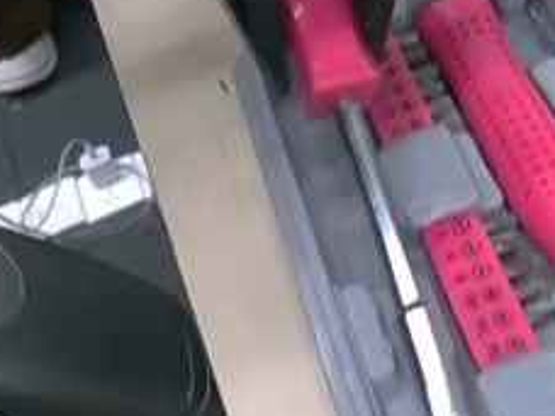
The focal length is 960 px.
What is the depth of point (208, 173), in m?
0.31
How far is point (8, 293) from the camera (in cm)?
39.9
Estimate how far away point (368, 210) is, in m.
0.27
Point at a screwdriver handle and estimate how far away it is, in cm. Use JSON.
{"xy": [524, 147], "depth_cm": 26.1}
